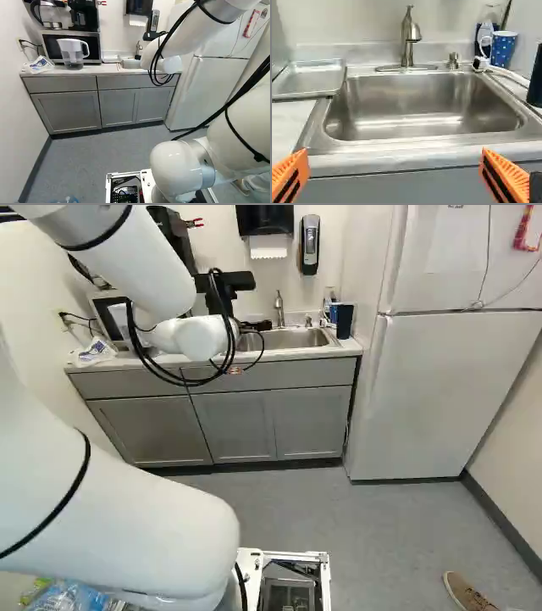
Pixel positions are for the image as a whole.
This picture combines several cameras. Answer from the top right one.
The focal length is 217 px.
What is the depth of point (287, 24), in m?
0.868
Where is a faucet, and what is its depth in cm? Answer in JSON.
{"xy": [409, 38], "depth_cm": 64.0}
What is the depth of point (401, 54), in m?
0.872
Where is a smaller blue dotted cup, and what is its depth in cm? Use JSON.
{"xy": [503, 48], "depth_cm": 81.8}
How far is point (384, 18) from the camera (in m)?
0.899
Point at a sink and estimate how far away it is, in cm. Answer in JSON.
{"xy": [420, 106], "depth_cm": 91.3}
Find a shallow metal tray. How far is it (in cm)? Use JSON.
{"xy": [307, 80], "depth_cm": 78.9}
